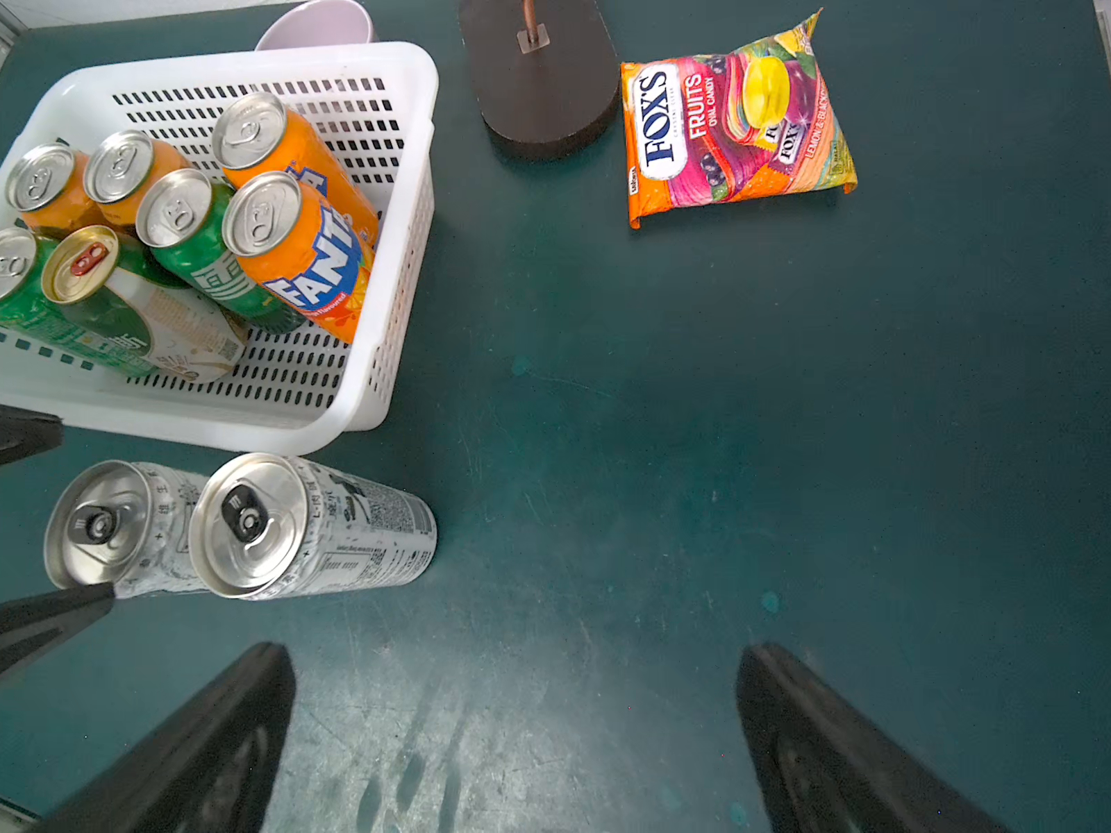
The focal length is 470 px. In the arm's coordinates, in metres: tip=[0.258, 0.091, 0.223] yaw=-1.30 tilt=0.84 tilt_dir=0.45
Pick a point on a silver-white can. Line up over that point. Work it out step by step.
Silver-white can: pixel (294, 527)
Where the gripper would land: (572, 622)
Error right in the image ≈ -0.102 m
Error up in the image ≈ 0.037 m
Image right, in the arm's axes = (cos(yaw), sin(yaw)) = (cos(-1.30), sin(-1.30)) = (0.267, -0.964)
Image up, in the arm's axes = (-sin(yaw), cos(yaw)) = (0.964, 0.267)
Move = error right × image right + error up × image up = -0.102 × (0.267, -0.964) + 0.037 × (0.964, 0.267) = (0.008, 0.108) m
Goal = tip + move = (0.258, 0.091) + (0.008, 0.108) = (0.266, 0.199) m
Distance to move = √(0.008² + 0.108²) = 0.108 m
Lined up already (within 0.02 m)? 0.108 ≥ 0.02, so no
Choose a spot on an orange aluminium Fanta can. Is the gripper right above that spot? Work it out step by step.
Orange aluminium Fanta can: pixel (294, 244)
Where the gripper would land: (572, 622)
Error right in the image ≈ -0.147 m
Error up in the image ≈ 0.192 m
Image right, in the arm's axes = (cos(yaw), sin(yaw)) = (cos(-1.30), sin(-1.30)) = (0.267, -0.964)
Image up, in the arm's axes = (-sin(yaw), cos(yaw)) = (0.964, 0.267)
Move = error right × image right + error up × image up = -0.147 × (0.267, -0.964) + 0.192 × (0.964, 0.267) = (0.146, 0.193) m
Goal = tip + move = (0.258, 0.091) + (0.146, 0.193) = (0.404, 0.284) m
Distance to move = √(0.146² + 0.193²) = 0.242 m
Lined up (within 0.02 m)? 0.242 ≥ 0.02, so no
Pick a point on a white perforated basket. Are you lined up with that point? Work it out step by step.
White perforated basket: pixel (304, 389)
Where the gripper would land: (572, 622)
Error right in the image ≈ -0.209 m
Error up in the image ≈ 0.158 m
Image right, in the arm's axes = (cos(yaw), sin(yaw)) = (cos(-1.30), sin(-1.30)) = (0.267, -0.964)
Image up, in the arm's axes = (-sin(yaw), cos(yaw)) = (0.964, 0.267)
Move = error right × image right + error up × image up = -0.209 × (0.267, -0.964) + 0.158 × (0.964, 0.267) = (0.097, 0.244) m
Goal = tip + move = (0.258, 0.091) + (0.097, 0.244) = (0.355, 0.335) m
Distance to move = √(0.097² + 0.244²) = 0.263 m
Lined up (within 0.02 m)? 0.263 ≥ 0.02, so no
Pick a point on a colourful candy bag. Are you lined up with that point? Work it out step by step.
Colourful candy bag: pixel (734, 131)
Where the gripper would land: (572, 622)
Error right in the image ≈ 0.130 m
Error up in the image ≈ 0.308 m
Image right, in the arm's axes = (cos(yaw), sin(yaw)) = (cos(-1.30), sin(-1.30)) = (0.267, -0.964)
Image up, in the arm's axes = (-sin(yaw), cos(yaw)) = (0.964, 0.267)
Move = error right × image right + error up × image up = 0.130 × (0.267, -0.964) + 0.308 × (0.964, 0.267) = (0.332, -0.043) m
Goal = tip + move = (0.258, 0.091) + (0.332, -0.043) = (0.590, 0.048) m
Distance to move = √(0.332² + (-0.043)²) = 0.335 m
Lined up (within 0.02 m)? 0.335 ≥ 0.02, so no
